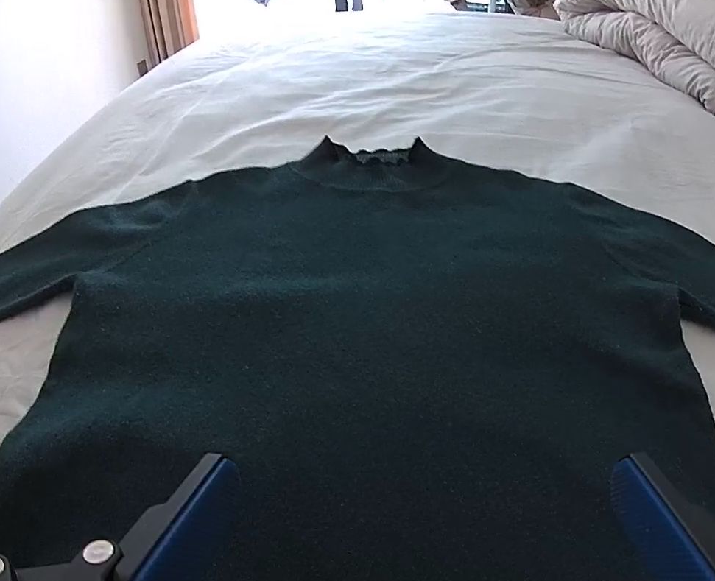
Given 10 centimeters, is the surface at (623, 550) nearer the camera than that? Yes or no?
no
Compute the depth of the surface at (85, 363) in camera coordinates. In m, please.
approximately 0.288 meters
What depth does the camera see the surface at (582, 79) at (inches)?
approximately 28.8 inches
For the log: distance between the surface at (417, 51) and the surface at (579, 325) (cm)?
approximately 79.3 centimeters
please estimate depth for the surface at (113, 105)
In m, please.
approximately 0.780 meters
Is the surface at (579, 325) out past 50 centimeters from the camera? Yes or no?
no
